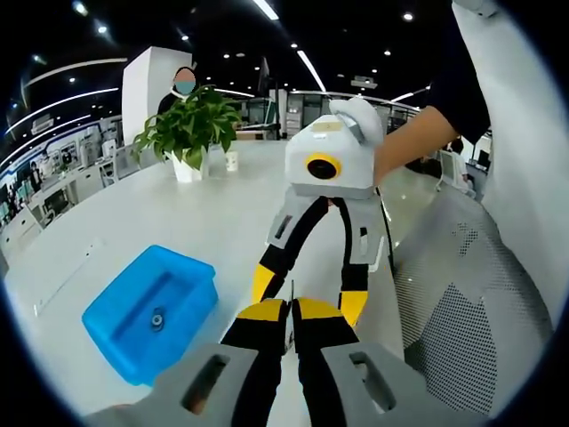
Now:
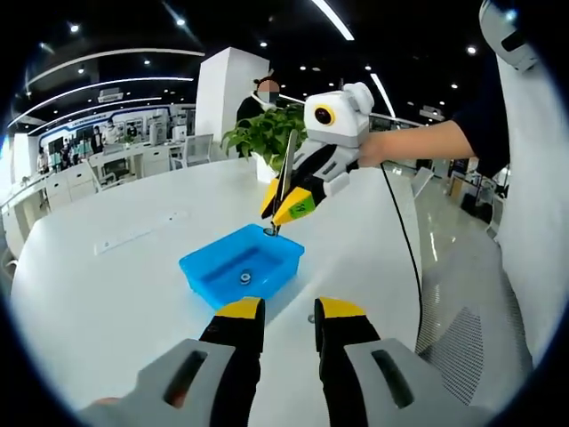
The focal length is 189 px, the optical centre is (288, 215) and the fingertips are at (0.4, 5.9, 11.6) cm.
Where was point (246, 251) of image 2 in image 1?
[157, 280]
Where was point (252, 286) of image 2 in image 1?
[165, 330]
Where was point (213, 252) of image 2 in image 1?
[119, 291]
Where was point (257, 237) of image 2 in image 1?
[165, 260]
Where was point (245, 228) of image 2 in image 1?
[147, 251]
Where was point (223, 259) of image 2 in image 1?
[132, 298]
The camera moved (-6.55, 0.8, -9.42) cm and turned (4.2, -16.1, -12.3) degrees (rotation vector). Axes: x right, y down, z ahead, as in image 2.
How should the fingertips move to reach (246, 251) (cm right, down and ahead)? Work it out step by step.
Match in image 1: (157, 280)
Lens distortion: too large to triangulate
Estimated depth: about 35.2 cm
Right of the camera: about -8.0 cm
Down from the camera: about 7.0 cm
From the fingertips = (right, down, depth) - fingertips = (-8.0, 7.0, 35.2) - (0.4, 5.9, 11.6) = (-8.4, 1.1, 23.6) cm
Between the fingers? no
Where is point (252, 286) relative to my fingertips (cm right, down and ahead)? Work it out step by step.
Match in image 1: (165, 330)
Lens distortion: too large to triangulate
Estimated depth: about 27.8 cm
Right of the camera: about -5.6 cm
Down from the camera: about 11.2 cm
From the fingertips = (right, down, depth) - fingertips = (-5.6, 11.2, 27.8) - (0.4, 5.9, 11.6) = (-6.0, 5.3, 16.2) cm
Between the fingers? no
